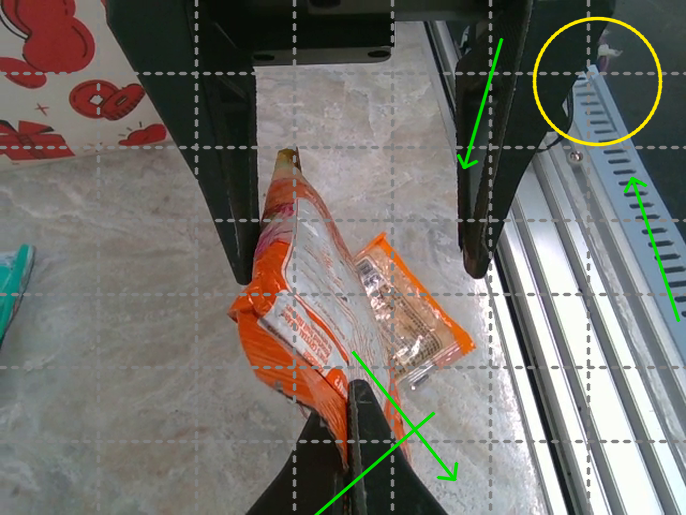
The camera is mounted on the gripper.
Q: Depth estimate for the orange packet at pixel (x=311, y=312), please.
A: about 8.5 cm
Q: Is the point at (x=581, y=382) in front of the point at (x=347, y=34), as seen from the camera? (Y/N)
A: N
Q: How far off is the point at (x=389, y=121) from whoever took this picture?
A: about 37.1 cm
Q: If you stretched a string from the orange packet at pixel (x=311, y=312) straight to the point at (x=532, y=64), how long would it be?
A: about 7.5 cm
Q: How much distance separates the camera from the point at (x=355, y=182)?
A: about 34.4 cm
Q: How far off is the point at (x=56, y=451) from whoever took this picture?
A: about 26.6 cm
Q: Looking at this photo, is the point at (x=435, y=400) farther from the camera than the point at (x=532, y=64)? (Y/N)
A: Y
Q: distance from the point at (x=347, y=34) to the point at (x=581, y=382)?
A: about 25.4 cm
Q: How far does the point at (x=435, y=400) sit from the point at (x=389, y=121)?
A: about 23.6 cm
